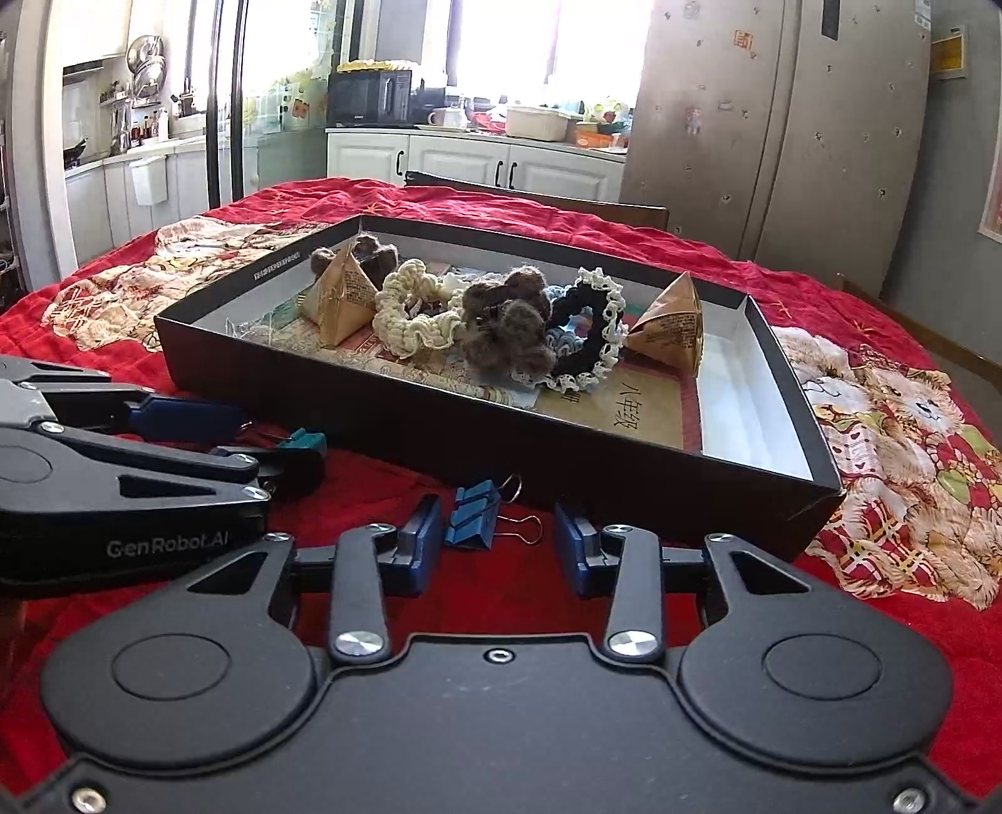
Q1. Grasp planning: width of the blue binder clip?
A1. 0.6 inches

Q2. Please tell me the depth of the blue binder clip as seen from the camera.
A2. 6.1 inches

